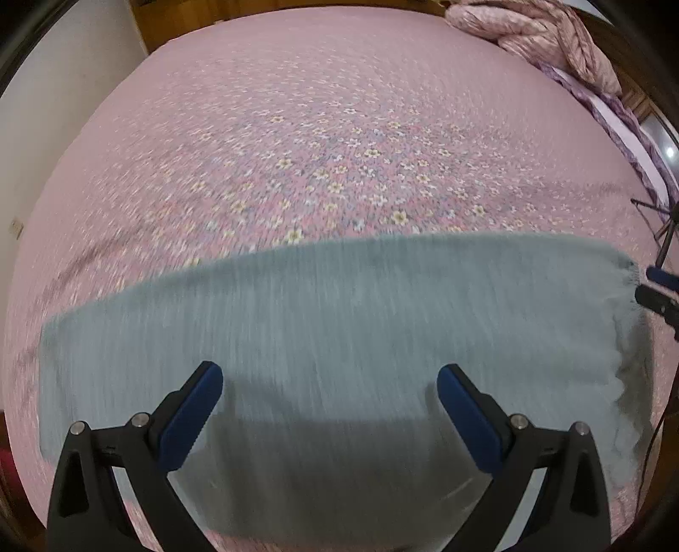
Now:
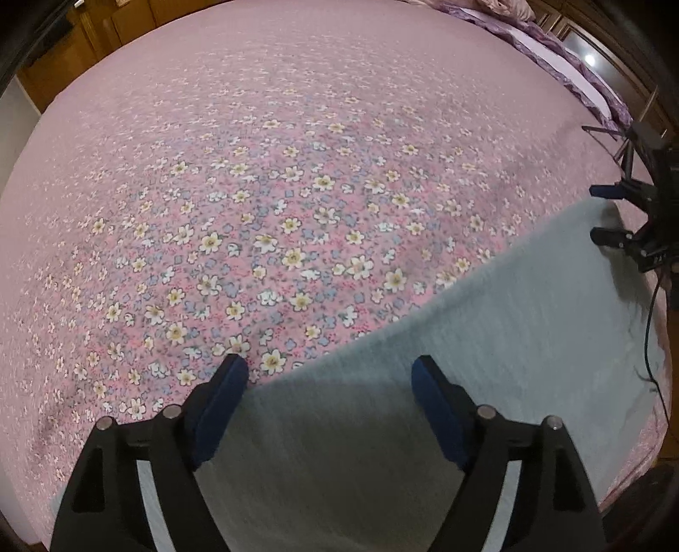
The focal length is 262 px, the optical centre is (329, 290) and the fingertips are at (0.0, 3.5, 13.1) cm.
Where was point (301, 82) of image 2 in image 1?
[382, 90]
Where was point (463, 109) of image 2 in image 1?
[504, 140]
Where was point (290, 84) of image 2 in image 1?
[374, 89]
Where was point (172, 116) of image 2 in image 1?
[280, 87]
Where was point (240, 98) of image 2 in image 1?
[334, 89]
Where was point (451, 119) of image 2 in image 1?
[489, 144]
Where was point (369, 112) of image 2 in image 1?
[423, 122]
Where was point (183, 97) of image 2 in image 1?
[291, 76]
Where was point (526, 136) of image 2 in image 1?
[557, 175]
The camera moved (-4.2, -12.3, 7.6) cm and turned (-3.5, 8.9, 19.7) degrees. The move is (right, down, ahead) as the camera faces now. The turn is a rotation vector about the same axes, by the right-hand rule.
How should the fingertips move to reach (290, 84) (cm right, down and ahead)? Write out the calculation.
Match in image 1: (374, 89)
Lens distortion: too large to triangulate
Depth by eye ≈ 14.7 cm
Right of the camera ≈ -2.8 cm
Down from the camera ≈ -15.2 cm
Offset = (right, down, depth) − fingertips = (-2.8, -15.2, 14.7) − (0.0, 3.5, 13.1) = (-2.8, -18.7, 1.6) cm
Between the fingers? no
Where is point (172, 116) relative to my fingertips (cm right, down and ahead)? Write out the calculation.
Match in image 1: (280, 87)
Lens distortion: too large to triangulate
Depth by eye ≈ 13.9 cm
Right of the camera ≈ -11.9 cm
Down from the camera ≈ -13.2 cm
Offset = (right, down, depth) − fingertips = (-11.9, -13.2, 13.9) − (0.0, 3.5, 13.1) = (-11.9, -16.7, 0.8) cm
Between the fingers? no
